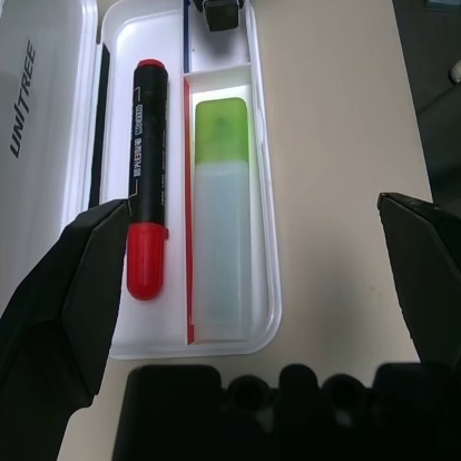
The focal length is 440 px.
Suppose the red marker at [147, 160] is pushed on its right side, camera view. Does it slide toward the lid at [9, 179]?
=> Yes
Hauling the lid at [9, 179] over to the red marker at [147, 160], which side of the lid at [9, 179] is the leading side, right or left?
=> Right
